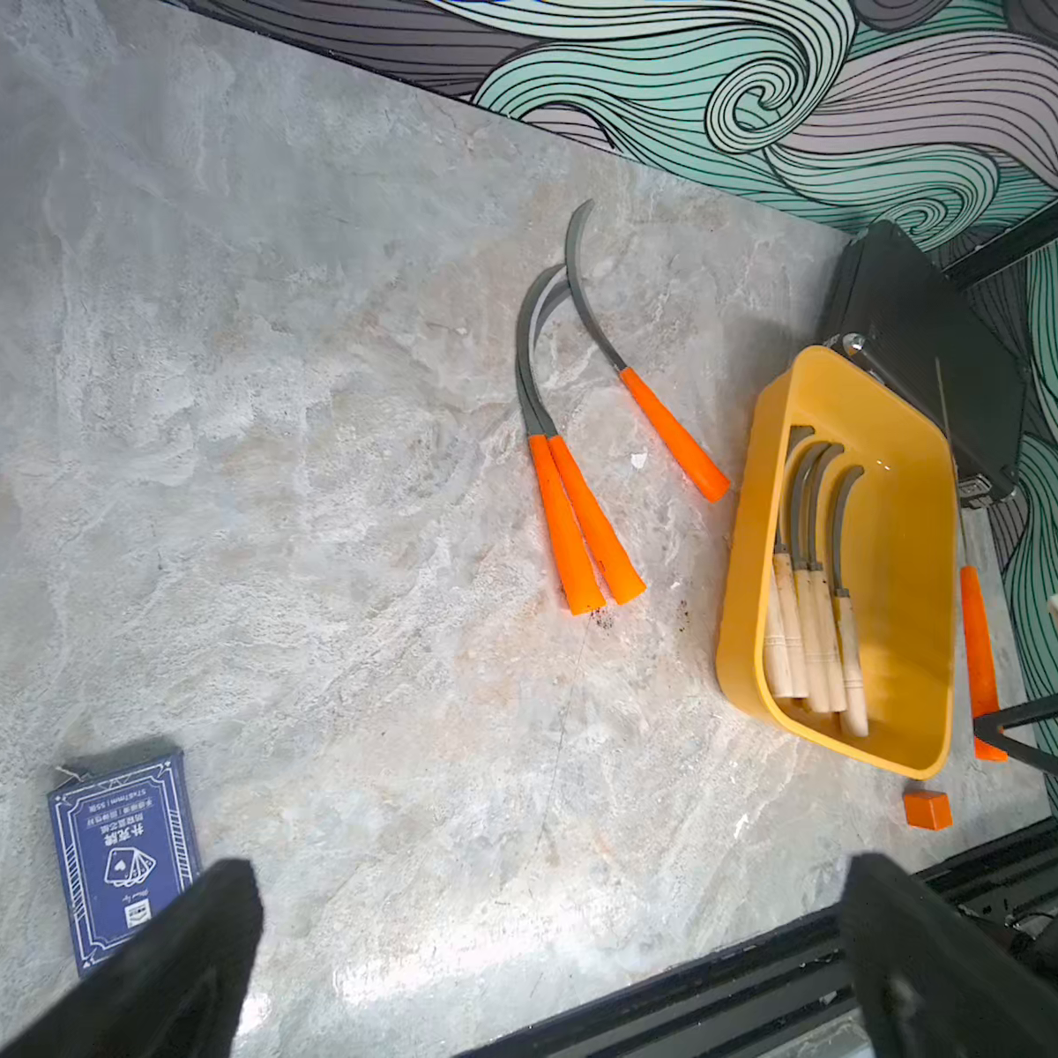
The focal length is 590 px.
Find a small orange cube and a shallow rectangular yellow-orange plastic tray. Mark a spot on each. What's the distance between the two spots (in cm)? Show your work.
Small orange cube: pixel (927, 806), depth: about 60.1 cm
Shallow rectangular yellow-orange plastic tray: pixel (897, 531), depth: about 66.8 cm
Offset across the image: about 26.2 cm
Depth offset = 66.8 - 60.1 = 6.7 cm
Distance = sqrt(offset across the image^2 + depth offset^2) = sqrt(26.2^2 + 6.7^2) = 27.0 cm
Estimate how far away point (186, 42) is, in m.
0.441
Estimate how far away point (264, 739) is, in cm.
37.8
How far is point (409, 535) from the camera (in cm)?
44.3
